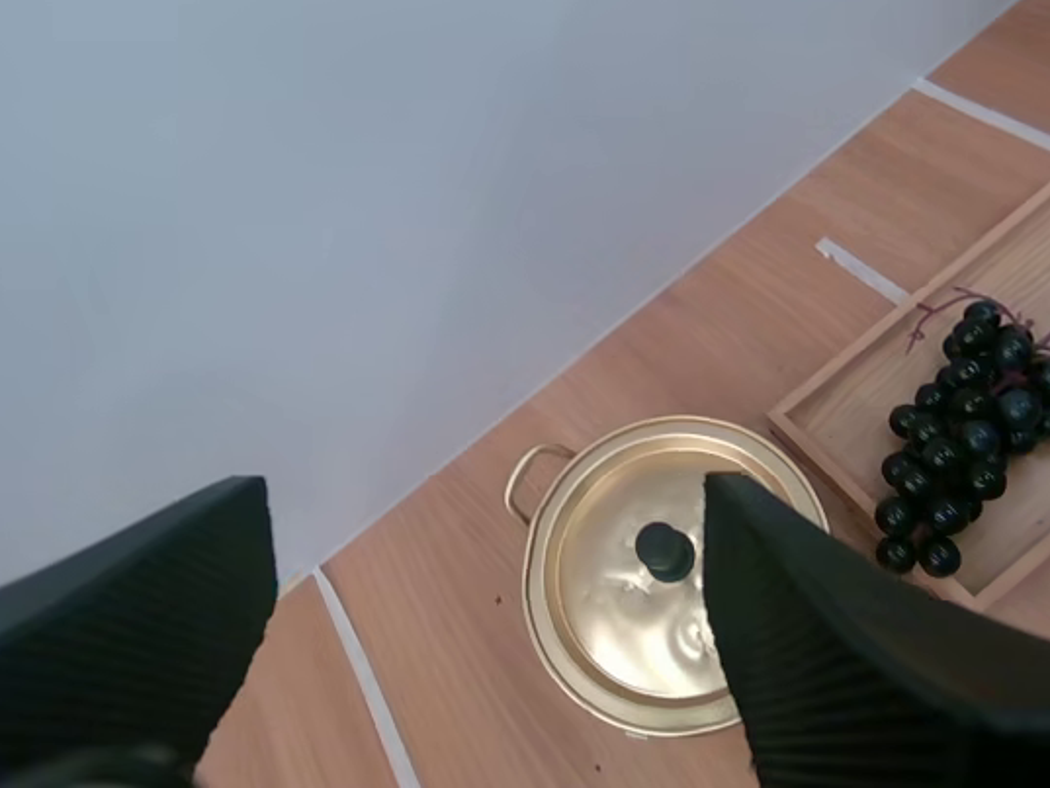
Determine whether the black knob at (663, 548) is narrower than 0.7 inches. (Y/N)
N.
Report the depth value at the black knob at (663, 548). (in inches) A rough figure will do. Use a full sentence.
From the lens, the black knob at (663, 548) is about 15 inches away.
